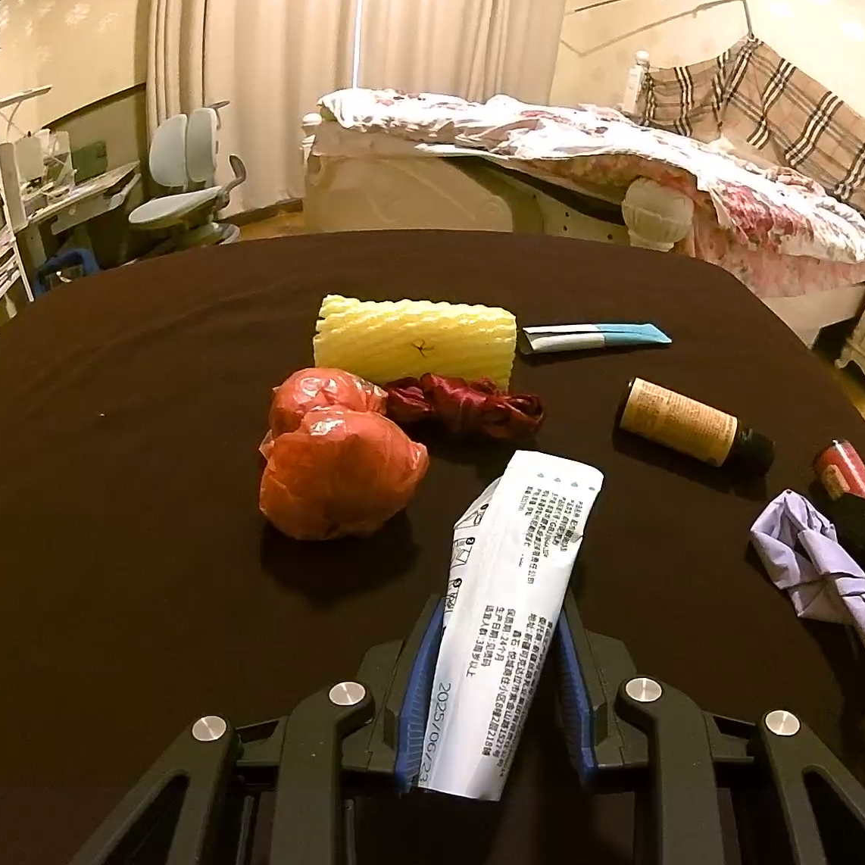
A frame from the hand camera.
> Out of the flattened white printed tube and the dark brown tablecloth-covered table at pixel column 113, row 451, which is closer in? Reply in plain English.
The flattened white printed tube is closer.
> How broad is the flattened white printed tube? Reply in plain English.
That'd be about 25 mm.
